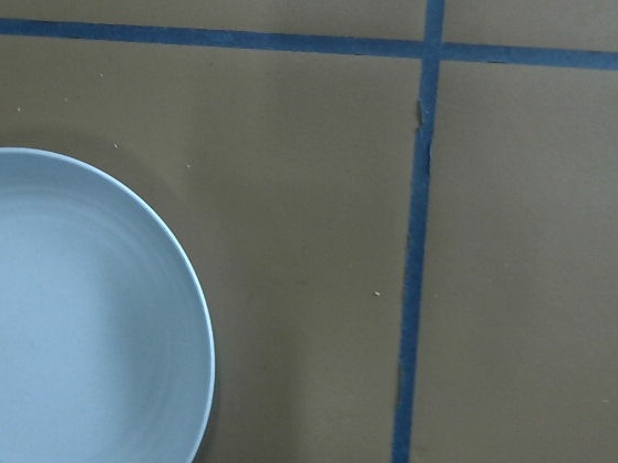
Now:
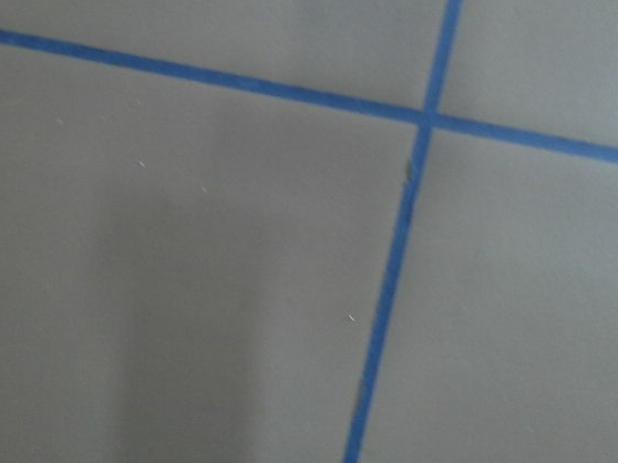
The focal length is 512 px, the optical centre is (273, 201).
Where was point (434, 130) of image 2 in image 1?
[442, 62]
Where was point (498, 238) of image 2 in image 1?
[533, 177]
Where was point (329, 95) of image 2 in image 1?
[316, 39]
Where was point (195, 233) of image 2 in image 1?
[183, 215]
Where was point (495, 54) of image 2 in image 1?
out of view
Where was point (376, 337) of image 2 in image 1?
[404, 309]
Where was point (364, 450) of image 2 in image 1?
[408, 441]
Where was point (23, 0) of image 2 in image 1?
out of view
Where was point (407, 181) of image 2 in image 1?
[418, 125]
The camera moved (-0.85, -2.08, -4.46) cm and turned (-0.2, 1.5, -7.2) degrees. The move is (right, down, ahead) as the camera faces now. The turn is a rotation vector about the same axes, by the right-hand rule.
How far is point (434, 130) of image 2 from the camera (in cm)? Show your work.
In image 1: (442, 62)
Lens distortion: small
Without the rotation = (442, 62) rotated by (0.2, -1.5, 7.2) degrees = (443, 83)
Parallax in y = 83 - 130 = -47 px
Pixels from centre = 83 - 201 = -118 px
Depth = (focal length · move down - pixels from centre · move ahead) / parallax = (512 · (-2.08) - (-118) · (-4.46)) / (-47) = (-1064.96 - 526.28) / (-47) = -1591.24 / (-47) = 33.9 cm
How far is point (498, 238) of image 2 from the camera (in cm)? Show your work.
In image 1: (533, 177)
Lens distortion: small
Without the rotation = (533, 177) rotated by (0.2, -1.5, 7.2) degrees = (517, 207)
Parallax in y = 207 - 238 = -31 px
Pixels from centre = 207 - 201 = 6 px
Depth = (focal length · move down - pixels from centre · move ahead) / parallax = (512 · (-2.08) - 6 · (-4.46)) / (-31) = (-1064.96 - (-26.76)) / (-31) = -1038.2 / (-31) = 33.5 cm
